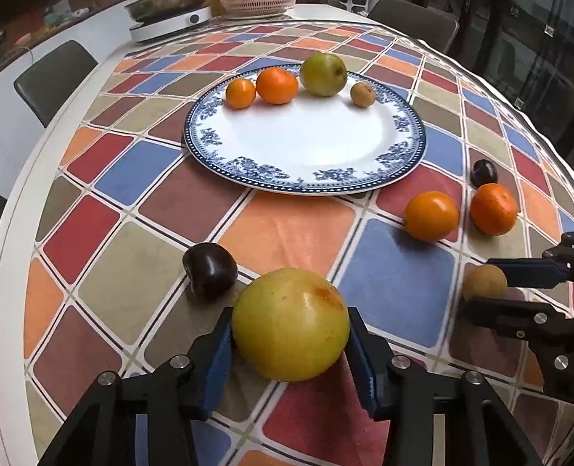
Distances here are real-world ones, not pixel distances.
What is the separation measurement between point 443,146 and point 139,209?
275 millimetres

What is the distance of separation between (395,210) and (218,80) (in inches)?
10.65

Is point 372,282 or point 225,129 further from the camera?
point 225,129

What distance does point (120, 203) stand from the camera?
17.5 cm

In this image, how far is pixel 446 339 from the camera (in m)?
0.12

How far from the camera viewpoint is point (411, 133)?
0.20 metres

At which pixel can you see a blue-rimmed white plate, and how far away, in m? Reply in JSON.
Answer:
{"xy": [305, 159], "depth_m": 0.187}

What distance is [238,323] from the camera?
0.09 meters

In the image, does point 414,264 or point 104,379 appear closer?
point 104,379

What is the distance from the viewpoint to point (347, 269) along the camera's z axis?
144mm

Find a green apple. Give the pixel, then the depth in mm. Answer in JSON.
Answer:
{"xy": [323, 74], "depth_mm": 217}

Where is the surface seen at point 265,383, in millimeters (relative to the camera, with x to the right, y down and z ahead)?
(-11, 73, 111)

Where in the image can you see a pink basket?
(257,0)

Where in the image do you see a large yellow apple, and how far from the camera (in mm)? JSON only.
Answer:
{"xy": [290, 323], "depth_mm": 82}

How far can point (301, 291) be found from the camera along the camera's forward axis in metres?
0.09

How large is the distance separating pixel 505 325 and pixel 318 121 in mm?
211

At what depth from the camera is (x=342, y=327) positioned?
91mm

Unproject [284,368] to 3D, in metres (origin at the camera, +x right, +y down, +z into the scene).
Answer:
(-0.001, 0.049, 0.084)

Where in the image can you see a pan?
[168,12]

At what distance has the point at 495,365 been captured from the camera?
0.11m

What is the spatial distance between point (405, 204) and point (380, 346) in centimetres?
11.9

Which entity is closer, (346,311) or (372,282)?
(346,311)
